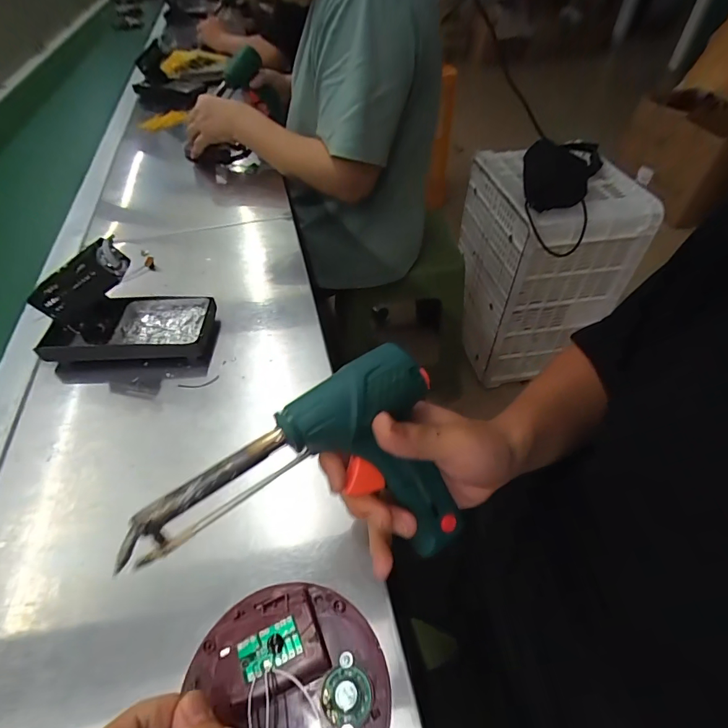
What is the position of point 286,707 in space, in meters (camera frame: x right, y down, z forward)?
(-0.045, 0.202, 0.242)

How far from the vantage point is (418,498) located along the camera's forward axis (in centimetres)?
26.5

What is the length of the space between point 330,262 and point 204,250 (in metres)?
0.360

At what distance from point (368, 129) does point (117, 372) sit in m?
0.460

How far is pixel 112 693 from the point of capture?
0.874 ft

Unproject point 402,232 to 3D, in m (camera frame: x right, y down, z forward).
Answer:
(0.081, -0.281, 0.878)

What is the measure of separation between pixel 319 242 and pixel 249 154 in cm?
20.2

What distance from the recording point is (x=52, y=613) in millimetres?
282

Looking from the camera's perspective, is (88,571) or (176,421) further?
(176,421)

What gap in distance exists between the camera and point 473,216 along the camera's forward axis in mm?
1174

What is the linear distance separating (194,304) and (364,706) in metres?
0.400

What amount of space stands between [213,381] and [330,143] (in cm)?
39.9

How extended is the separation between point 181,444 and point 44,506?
0.360 ft

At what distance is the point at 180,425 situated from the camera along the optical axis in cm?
38.1

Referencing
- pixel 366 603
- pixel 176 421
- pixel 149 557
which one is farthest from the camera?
pixel 176 421

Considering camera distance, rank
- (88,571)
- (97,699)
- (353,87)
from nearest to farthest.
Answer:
1. (97,699)
2. (88,571)
3. (353,87)

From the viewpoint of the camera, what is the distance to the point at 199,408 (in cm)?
39.3

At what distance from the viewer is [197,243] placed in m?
0.544

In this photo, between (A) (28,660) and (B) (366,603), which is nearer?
(A) (28,660)

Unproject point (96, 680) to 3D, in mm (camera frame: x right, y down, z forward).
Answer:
(-174, 205, 267)

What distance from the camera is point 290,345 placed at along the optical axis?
1.451ft

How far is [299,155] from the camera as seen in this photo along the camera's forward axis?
700mm

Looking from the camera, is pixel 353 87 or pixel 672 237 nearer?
pixel 353 87
